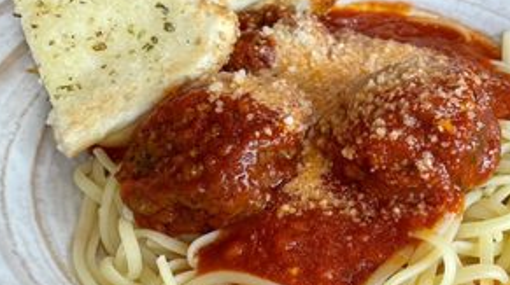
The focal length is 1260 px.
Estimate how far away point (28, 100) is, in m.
0.416
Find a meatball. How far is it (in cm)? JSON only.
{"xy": [212, 154], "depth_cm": 37.4}
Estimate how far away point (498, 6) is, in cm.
47.5
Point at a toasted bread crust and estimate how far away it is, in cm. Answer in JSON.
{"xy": [111, 21], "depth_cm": 41.8}
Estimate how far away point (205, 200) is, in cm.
37.5
